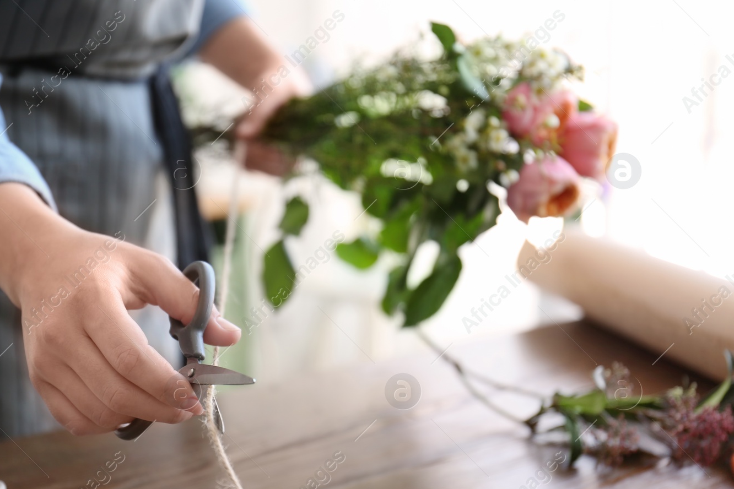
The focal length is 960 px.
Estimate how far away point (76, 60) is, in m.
0.851
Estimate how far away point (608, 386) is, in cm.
73.7
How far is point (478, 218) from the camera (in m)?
0.819
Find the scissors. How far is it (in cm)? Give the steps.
Position in the image: (195, 351)
Opposite edges: (139, 435), (213, 268)
Size in pixels = √((213 − 139)² + (435 − 268)²) = 183 px
Real size ≈ 10.1 cm
Depth = focal length × real size / size in pixels = 960 × 10.1 / 183 = 53.0 cm
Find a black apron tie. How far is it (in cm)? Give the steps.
Position in the image: (179, 171)
Opposite edges: (158, 67), (197, 259)
Size in pixels = √((197 − 158)² + (259 − 67)²) = 196 px
Real size ≈ 20.2 cm
Depth = focal length × real size / size in pixels = 960 × 20.2 / 196 = 98.9 cm
